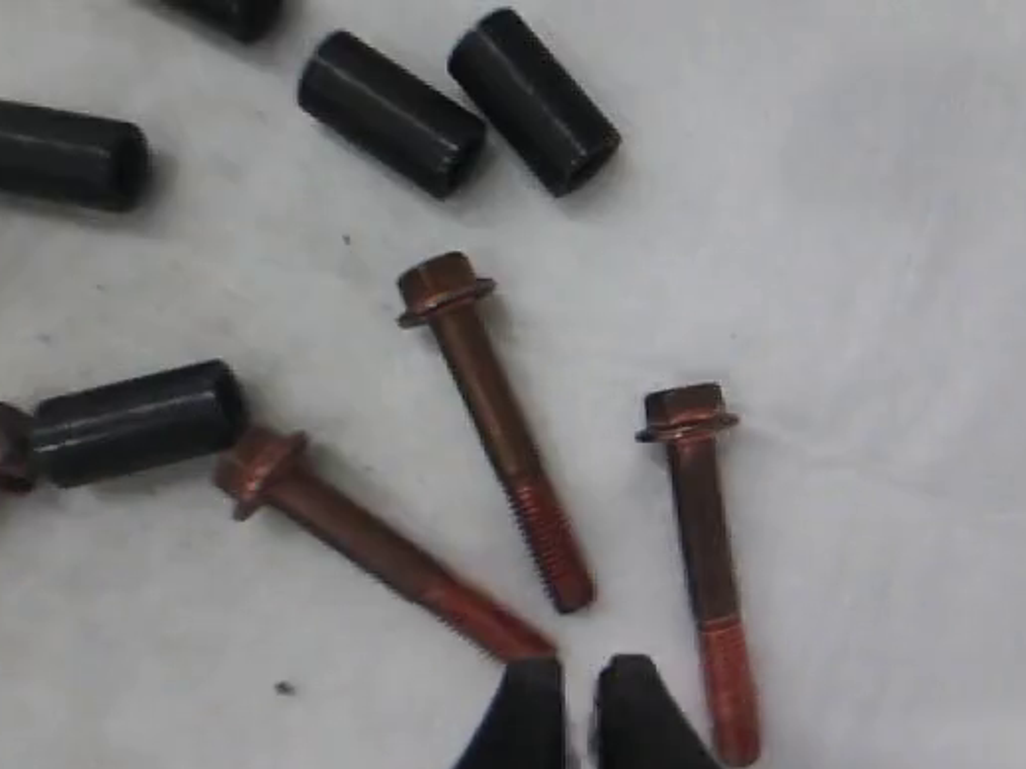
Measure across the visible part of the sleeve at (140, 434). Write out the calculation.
Physical span: about 1.7 cm
Endpoints: (128, 381), (149, 469)
Span in pixels = sqrt((149 - 128)^2 + (469 - 381)^2) = 90 px
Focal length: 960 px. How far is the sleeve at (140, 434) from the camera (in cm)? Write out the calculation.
Distance = focal length * physical span / span in pixels = 960 * 1.7 / 90 = 18.1 cm
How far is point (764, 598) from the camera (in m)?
0.194
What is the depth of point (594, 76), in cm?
19.8
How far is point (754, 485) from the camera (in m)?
0.195
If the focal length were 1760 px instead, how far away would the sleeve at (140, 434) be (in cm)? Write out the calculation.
Distance = focal length * physical span / span in pixels = 1760 * 1.7 / 90 = 33.2 cm
